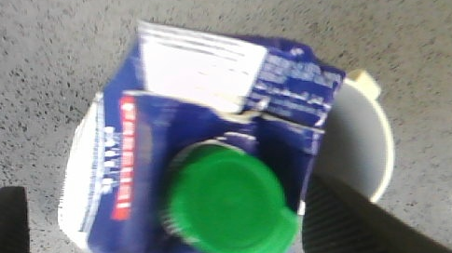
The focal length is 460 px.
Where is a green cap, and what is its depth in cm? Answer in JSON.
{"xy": [227, 209], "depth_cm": 12.4}
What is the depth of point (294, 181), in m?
0.13
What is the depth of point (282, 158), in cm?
13.6
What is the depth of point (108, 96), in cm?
13.9
